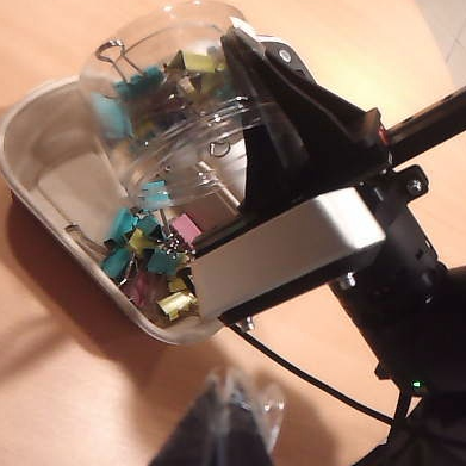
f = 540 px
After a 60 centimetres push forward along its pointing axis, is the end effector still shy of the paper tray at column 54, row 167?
no
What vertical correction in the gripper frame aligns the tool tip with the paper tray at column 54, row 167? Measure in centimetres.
9.0 centimetres down
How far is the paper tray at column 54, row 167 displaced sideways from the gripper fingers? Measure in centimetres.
14.1 centimetres left
